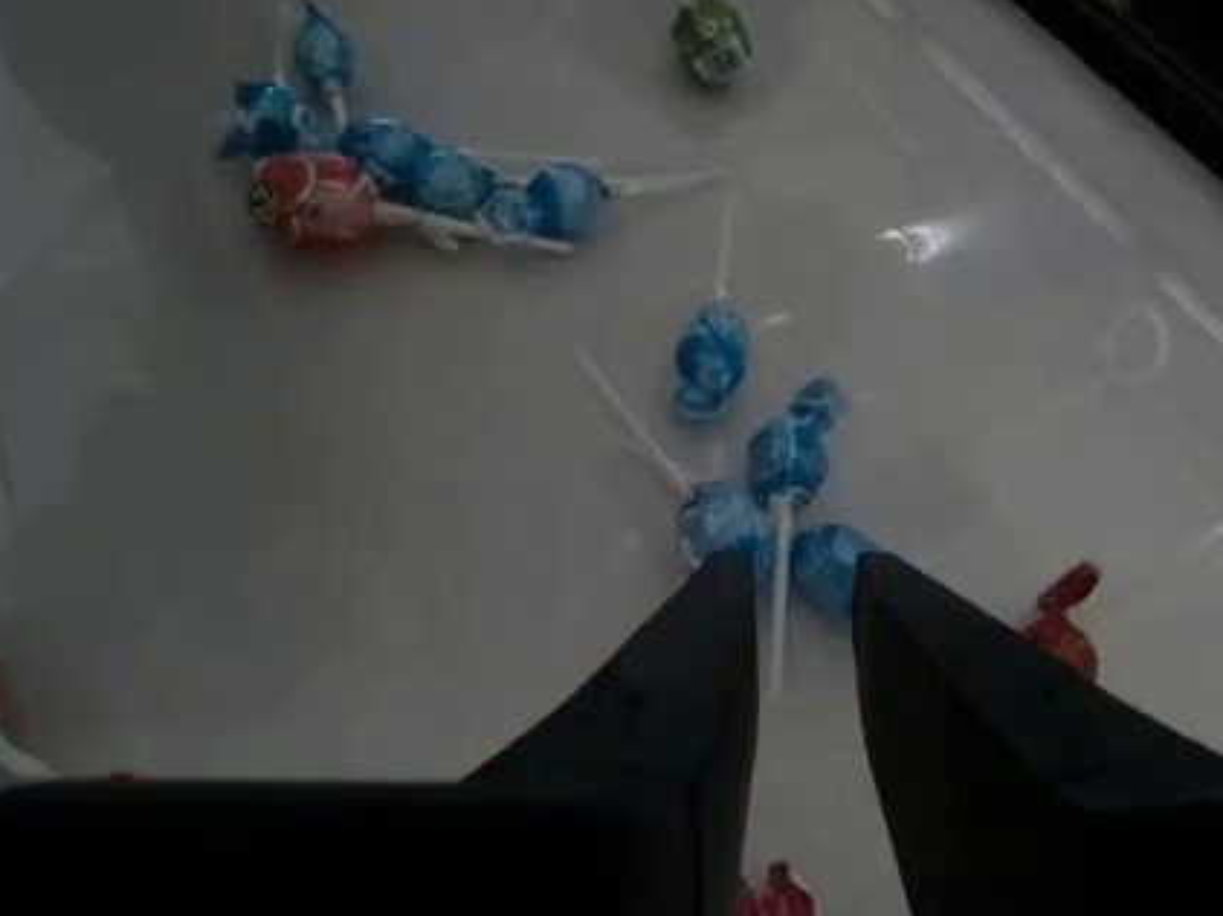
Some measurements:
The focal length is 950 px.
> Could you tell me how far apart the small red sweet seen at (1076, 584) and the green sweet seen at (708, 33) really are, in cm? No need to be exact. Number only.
23
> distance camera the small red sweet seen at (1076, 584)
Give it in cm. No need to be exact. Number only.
23
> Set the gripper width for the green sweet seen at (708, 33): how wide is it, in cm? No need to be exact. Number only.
3
